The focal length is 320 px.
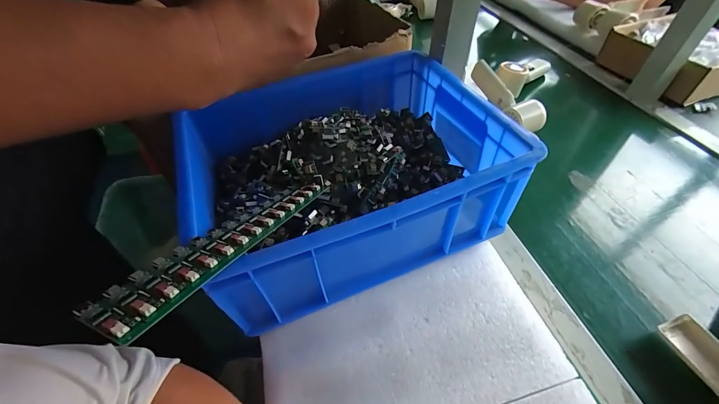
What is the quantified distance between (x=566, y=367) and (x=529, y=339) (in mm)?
35

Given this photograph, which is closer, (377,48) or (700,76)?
(377,48)

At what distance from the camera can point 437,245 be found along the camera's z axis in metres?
0.36

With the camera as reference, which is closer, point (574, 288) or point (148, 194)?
point (574, 288)

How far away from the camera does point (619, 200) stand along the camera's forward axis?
0.47m

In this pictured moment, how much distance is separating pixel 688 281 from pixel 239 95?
0.59 metres

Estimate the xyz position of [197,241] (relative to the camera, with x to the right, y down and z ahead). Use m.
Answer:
(-0.127, 0.031, 0.253)

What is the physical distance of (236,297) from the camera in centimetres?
27.6

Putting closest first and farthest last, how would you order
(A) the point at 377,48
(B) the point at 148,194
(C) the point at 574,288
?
(C) the point at 574,288
(A) the point at 377,48
(B) the point at 148,194

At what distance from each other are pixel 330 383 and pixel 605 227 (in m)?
0.42

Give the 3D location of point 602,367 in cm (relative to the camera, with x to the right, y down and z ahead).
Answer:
(24.5, 16.6, 32.7)

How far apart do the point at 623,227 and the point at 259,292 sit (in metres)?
0.48

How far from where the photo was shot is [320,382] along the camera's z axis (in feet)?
0.98

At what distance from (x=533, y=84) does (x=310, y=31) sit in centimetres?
65.8

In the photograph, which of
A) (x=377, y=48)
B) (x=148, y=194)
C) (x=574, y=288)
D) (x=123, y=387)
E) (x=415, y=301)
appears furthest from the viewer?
(x=148, y=194)

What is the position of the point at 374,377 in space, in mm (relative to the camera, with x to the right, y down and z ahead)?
(14, 161, 297)

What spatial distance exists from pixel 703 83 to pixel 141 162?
1.41m

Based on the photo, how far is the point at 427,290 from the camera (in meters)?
0.35

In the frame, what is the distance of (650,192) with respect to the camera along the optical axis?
0.49 meters

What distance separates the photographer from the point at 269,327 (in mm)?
330

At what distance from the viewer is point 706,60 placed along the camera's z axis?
1.975 ft

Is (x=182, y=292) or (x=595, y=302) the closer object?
(x=182, y=292)

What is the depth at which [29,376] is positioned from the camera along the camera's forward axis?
0.20 metres
